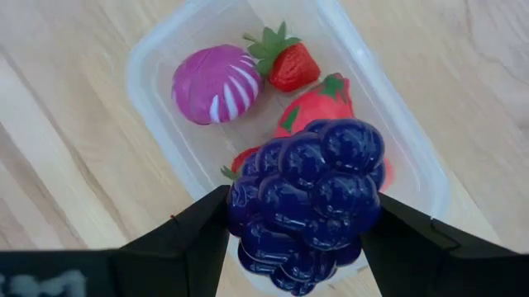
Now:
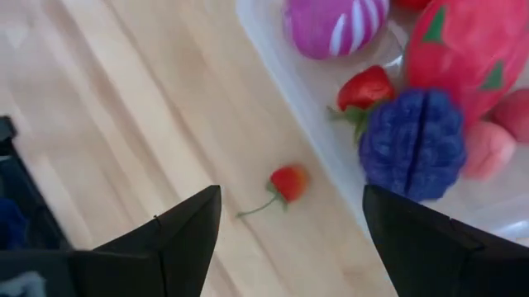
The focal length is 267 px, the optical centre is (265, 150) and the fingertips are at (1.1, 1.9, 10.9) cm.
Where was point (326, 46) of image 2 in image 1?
[208, 115]
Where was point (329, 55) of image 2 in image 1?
[211, 122]
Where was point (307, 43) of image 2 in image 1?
[191, 112]
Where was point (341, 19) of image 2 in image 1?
[216, 96]
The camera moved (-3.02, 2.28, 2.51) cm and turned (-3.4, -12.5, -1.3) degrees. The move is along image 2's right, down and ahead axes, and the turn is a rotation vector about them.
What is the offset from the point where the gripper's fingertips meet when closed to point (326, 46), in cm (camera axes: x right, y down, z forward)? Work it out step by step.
In image 1: (208, 115)
Lens distortion: small
With the camera's turn undone = (208, 115) rotated by (3.4, 12.5, 1.3) degrees = (268, 99)
Parallax in x = 268 - 326 = -58 px
Pixels from centre = 268 - 265 = 3 px
Depth = (focal length * move right - pixels from centre * move ahead) / parallax = (267 * (-3.02) - 3 * 2.51) / (-58) = (-806.34 - 7.53) / (-58) = -813.87 / (-58) = 14.0 cm
Right of the camera = (x - centre x) * depth / focal length = (326 - 265) * 14.0 / 267 = 3.2 cm
Down from the camera = (y - centre y) * depth / focal length = (46 - 150) * 14.0 / 267 = -5.5 cm
Offset = (right, down, depth) - fingertips = (3.2, -5.5, 14.0) - (1.1, 1.9, 10.9) = (2.1, -7.4, 3.1) cm
Would the fingertips close on that exact spot? no
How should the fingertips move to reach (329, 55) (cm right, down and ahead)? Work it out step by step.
In image 1: (211, 122)
Lens distortion: small
With the camera's turn undone = (211, 122) rotated by (3.4, 12.5, 1.3) degrees = (271, 106)
Parallax in x = 271 - 329 = -58 px
Pixels from centre = 271 - 265 = 6 px
Depth = (focal length * move right - pixels from centre * move ahead) / parallax = (267 * (-3.02) - 6 * 2.51) / (-58) = (-806.34 - 15.06) / (-58) = -821.4 / (-58) = 14.2 cm
Right of the camera = (x - centre x) * depth / focal length = (329 - 265) * 14.2 / 267 = 3.4 cm
Down from the camera = (y - centre y) * depth / focal length = (55 - 150) * 14.2 / 267 = -5.1 cm
Offset = (right, down, depth) - fingertips = (3.4, -5.1, 14.2) - (1.1, 1.9, 10.9) = (2.3, -7.0, 3.3) cm
Would the fingertips close on that exact spot? no
